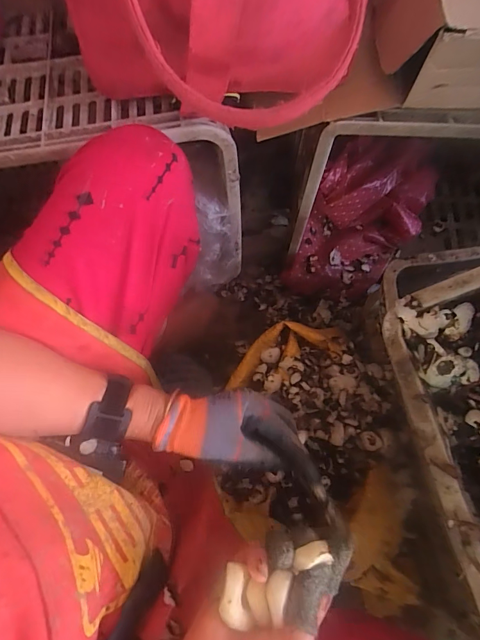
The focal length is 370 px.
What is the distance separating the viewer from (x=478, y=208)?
29.90 inches

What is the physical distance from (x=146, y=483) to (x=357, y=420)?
0.288 metres

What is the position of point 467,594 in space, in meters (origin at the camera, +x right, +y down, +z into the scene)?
(0.286, 0.345, 0.463)

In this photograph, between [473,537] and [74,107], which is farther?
[74,107]

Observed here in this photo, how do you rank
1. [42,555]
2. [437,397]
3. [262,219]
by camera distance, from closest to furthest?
[42,555]
[437,397]
[262,219]

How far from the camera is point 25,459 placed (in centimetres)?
27.6

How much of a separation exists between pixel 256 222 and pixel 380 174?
268 mm

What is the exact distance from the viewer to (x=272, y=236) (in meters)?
0.771

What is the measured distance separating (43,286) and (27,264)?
2.3 cm

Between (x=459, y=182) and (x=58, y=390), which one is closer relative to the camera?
(x=58, y=390)

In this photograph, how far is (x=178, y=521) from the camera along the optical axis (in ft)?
1.230

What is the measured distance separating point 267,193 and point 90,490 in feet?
2.216

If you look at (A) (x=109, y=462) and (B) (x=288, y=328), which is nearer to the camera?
(A) (x=109, y=462)

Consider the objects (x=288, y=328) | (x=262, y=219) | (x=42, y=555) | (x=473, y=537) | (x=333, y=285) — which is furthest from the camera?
(x=262, y=219)

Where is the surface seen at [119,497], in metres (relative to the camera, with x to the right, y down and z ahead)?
(-0.101, 0.148, 0.307)

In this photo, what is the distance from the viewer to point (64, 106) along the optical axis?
0.447 metres

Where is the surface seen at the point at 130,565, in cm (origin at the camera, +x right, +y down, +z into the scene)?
(-8.6, 19.3, 28.9)

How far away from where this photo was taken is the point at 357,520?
463 mm

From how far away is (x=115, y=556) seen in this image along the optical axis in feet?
0.950

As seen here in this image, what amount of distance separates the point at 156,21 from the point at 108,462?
0.406m

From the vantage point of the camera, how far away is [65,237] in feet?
1.011

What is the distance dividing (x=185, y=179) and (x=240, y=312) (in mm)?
461

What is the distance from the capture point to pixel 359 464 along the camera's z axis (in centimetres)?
51.9
